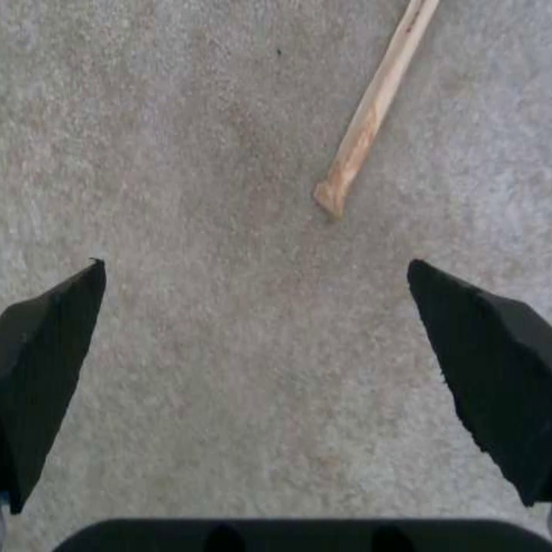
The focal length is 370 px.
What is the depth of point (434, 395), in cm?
27.8
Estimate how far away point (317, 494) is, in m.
0.29
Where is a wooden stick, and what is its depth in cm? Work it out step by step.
Location: (375, 106)
Endpoints: (362, 98), (388, 109)
Size in pixels = √((388 − 362)² + (109 − 98)²) = 28 px
Physical size ≈ 1.9 cm
Distance = focal length × physical size / size in pixels = 370 × 1.9 / 28 = 25.1 cm
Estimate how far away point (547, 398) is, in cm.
7.3
